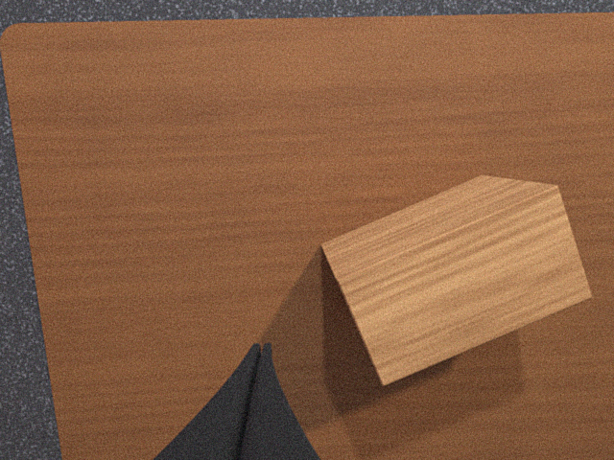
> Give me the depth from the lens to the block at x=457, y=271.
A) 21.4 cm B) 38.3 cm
A) 21.4 cm
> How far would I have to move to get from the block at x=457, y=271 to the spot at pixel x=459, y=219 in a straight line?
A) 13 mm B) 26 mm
B) 26 mm
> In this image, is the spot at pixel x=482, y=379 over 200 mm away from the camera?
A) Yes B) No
A) Yes
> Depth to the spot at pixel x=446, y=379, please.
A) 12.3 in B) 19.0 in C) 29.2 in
A) 12.3 in
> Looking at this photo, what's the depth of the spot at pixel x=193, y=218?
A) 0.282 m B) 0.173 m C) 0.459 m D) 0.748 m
A) 0.282 m
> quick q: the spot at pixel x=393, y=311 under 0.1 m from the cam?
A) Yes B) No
B) No
